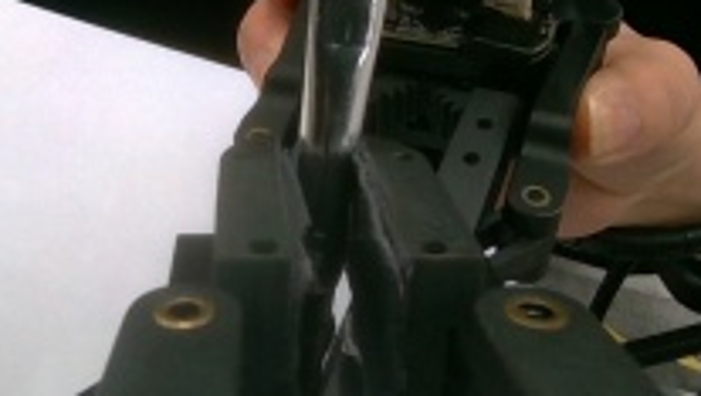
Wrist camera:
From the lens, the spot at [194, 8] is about 117.3 cm away.
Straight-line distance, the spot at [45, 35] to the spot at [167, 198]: 18.3 cm.
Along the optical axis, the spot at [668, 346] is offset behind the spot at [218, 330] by 143.1 cm.
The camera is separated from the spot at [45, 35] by 46.3 cm.
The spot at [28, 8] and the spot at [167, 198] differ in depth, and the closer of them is the spot at [167, 198].
